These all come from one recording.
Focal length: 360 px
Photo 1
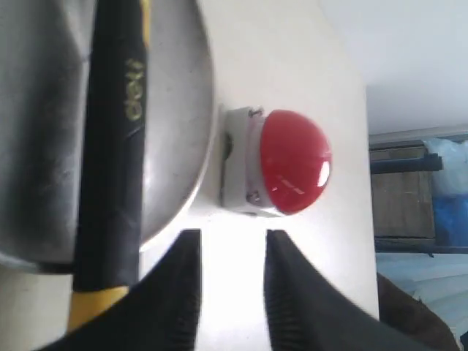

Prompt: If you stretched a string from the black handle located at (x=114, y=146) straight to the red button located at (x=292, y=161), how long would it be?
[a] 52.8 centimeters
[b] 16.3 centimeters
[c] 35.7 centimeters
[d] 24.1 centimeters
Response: [b] 16.3 centimeters

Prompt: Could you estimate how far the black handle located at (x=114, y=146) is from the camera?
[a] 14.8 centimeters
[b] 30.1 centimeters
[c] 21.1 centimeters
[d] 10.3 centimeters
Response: [a] 14.8 centimeters

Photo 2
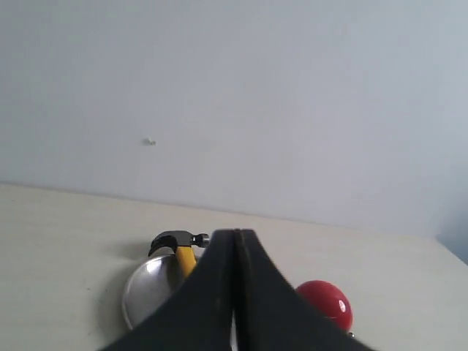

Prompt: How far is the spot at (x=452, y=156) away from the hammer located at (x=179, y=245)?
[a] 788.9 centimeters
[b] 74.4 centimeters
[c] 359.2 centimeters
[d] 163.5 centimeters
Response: [b] 74.4 centimeters

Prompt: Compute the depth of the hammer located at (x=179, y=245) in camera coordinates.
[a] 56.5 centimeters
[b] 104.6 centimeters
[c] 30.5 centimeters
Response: [a] 56.5 centimeters

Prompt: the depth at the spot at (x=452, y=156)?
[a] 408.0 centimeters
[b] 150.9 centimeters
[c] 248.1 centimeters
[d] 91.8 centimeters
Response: [d] 91.8 centimeters

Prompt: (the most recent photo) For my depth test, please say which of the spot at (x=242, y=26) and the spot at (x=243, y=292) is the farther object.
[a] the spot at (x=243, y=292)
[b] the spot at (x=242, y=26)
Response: [b] the spot at (x=242, y=26)

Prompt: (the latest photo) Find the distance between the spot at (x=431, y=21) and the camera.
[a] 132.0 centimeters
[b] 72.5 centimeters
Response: [b] 72.5 centimeters

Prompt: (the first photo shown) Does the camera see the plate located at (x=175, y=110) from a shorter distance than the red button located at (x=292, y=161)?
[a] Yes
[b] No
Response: [a] Yes

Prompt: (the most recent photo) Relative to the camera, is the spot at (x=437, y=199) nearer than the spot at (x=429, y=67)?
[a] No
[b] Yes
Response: [a] No

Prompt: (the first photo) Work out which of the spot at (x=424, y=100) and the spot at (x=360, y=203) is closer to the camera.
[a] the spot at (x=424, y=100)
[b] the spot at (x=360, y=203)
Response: [b] the spot at (x=360, y=203)

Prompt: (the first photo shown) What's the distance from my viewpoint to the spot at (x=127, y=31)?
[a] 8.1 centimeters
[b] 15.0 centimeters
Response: [b] 15.0 centimeters

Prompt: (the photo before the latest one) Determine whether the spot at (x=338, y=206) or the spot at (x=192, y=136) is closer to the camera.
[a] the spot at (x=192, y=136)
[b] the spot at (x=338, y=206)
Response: [a] the spot at (x=192, y=136)

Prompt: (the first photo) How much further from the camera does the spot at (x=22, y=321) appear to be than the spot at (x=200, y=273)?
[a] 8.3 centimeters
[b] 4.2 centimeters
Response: [b] 4.2 centimeters

